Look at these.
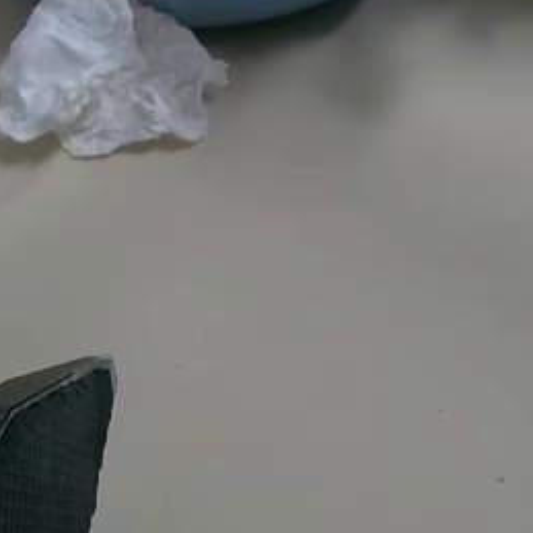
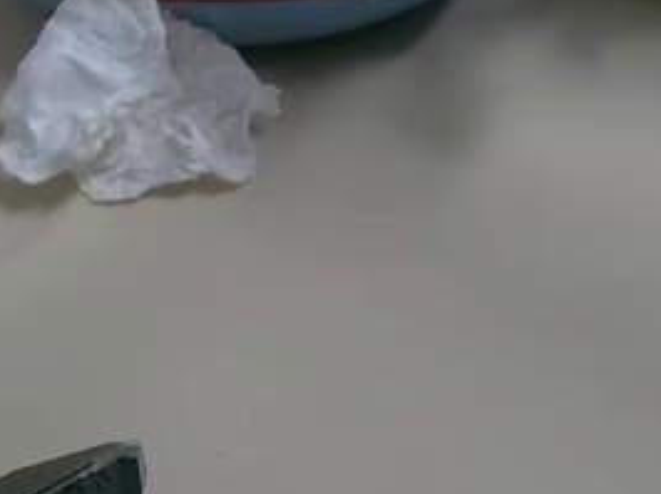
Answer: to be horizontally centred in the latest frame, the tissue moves right.
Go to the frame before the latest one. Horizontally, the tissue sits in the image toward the left.
